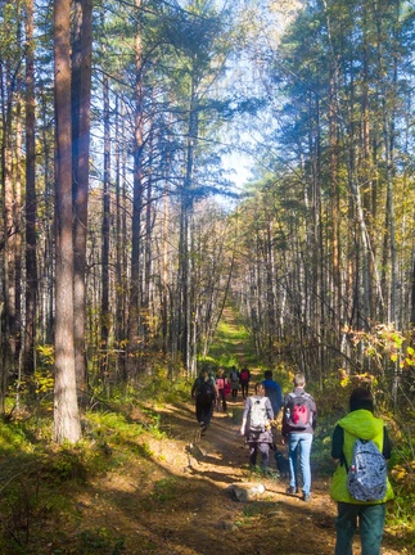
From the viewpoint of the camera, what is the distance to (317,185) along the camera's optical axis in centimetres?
1714

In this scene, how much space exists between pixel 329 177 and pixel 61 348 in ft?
44.3

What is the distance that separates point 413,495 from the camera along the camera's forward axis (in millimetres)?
5898

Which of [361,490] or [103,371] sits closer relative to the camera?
[361,490]

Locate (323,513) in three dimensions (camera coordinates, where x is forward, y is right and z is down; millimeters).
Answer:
(6483, 1638, 3340)

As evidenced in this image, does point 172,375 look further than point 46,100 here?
Yes

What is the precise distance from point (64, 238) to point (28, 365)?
8187 millimetres

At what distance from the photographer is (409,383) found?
7.05 meters

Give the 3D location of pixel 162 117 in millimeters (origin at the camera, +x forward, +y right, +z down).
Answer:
(16989, -1469, -5287)

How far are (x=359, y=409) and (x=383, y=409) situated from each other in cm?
469

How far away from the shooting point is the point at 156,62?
16.3 m

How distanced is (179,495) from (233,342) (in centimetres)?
4024

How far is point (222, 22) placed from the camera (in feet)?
36.6

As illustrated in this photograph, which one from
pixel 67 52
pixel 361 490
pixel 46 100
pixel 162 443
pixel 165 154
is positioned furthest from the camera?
pixel 165 154

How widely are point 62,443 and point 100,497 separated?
1262mm

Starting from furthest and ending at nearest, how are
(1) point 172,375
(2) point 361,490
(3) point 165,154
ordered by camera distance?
(1) point 172,375 → (3) point 165,154 → (2) point 361,490

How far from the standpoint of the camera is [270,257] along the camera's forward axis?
33.5m

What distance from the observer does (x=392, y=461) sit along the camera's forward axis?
24.2 ft

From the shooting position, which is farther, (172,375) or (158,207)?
(158,207)

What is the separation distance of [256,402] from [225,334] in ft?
142

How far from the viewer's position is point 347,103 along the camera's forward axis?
16082 mm

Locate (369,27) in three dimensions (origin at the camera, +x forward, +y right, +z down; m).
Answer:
(14.10, 4.55, -6.91)

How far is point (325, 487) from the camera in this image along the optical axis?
7.82m
